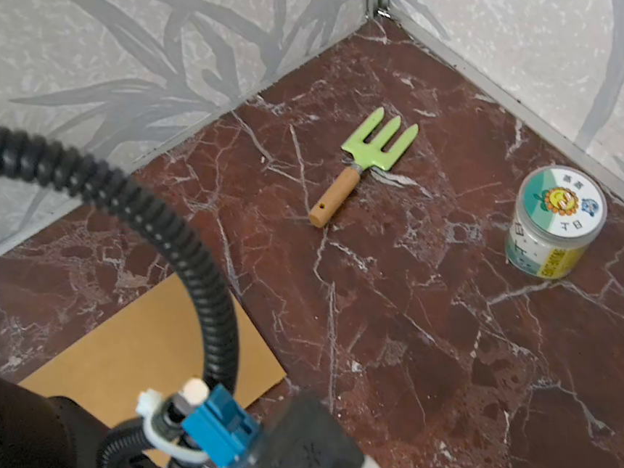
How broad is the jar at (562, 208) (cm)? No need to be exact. 8 cm.
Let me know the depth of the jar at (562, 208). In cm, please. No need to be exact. 48 cm.
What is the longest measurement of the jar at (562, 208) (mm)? 112 mm.
